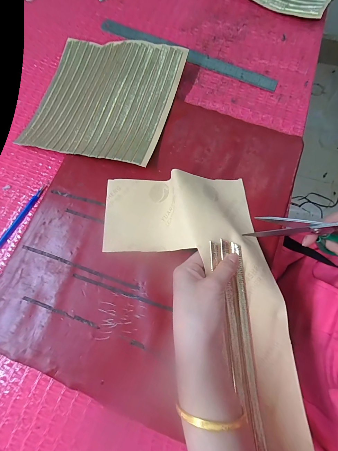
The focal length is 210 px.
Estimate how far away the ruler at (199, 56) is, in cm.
35.2
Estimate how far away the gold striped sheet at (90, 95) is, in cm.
32.0
